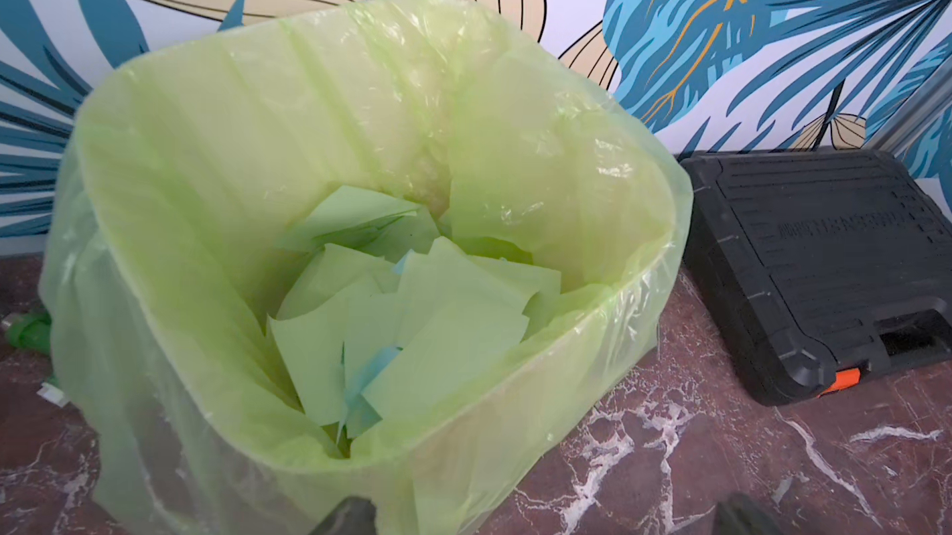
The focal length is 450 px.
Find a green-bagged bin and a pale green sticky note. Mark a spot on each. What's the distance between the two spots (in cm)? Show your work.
Green-bagged bin: pixel (403, 96), depth ≈ 28.0 cm
Pale green sticky note: pixel (470, 331), depth ≈ 25.9 cm
Offset in the image plane ≈ 14.1 cm
Depth offset = 28.0 − 25.9 = 2.1 cm
Total distance = √(offset in the image plane² + depth offset²) = √(14.1² + 2.1²) = 14.3 cm
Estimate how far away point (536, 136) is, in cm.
23.8
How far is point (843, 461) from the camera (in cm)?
46.0
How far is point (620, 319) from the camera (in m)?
0.18
